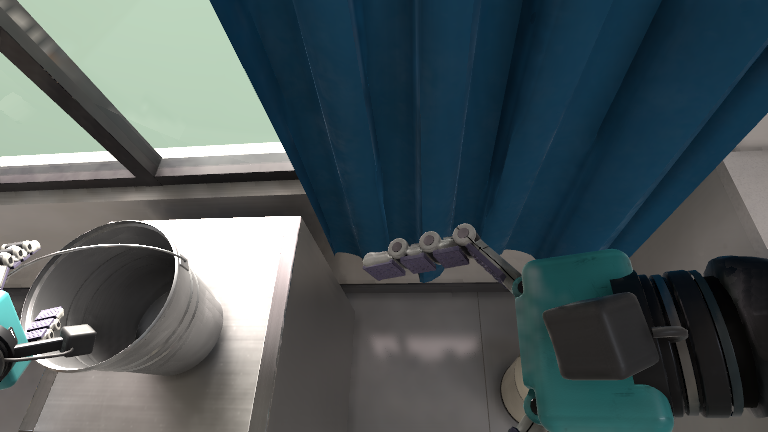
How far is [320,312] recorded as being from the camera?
1205 millimetres

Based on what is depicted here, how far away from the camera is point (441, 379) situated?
1.600 meters

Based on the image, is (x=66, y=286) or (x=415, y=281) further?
(x=415, y=281)

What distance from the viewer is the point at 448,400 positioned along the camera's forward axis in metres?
1.559

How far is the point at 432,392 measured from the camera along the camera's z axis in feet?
5.184

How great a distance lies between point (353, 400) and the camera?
1598 millimetres

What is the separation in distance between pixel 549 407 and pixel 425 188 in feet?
1.987

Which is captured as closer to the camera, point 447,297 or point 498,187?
point 498,187

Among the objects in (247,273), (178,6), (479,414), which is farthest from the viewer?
(178,6)

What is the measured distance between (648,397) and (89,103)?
1.191 m

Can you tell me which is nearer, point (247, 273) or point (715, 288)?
point (715, 288)

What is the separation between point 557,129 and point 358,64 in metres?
0.391

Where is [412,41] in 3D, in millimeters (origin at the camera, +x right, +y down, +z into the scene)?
(40, -242, 560)

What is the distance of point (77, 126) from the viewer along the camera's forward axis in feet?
53.687

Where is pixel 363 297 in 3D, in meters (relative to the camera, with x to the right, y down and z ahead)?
(-0.092, 0.366, 1.811)

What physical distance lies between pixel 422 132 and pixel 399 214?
1.170 feet

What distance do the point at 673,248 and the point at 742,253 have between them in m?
0.250

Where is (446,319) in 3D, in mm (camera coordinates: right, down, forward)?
(266, 441, 1719)

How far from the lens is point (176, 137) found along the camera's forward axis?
15388 millimetres

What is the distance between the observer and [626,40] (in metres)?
0.579

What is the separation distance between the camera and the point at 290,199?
1.175 meters

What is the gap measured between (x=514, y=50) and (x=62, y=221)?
1482mm

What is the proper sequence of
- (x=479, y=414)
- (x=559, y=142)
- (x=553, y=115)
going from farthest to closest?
(x=479, y=414), (x=559, y=142), (x=553, y=115)
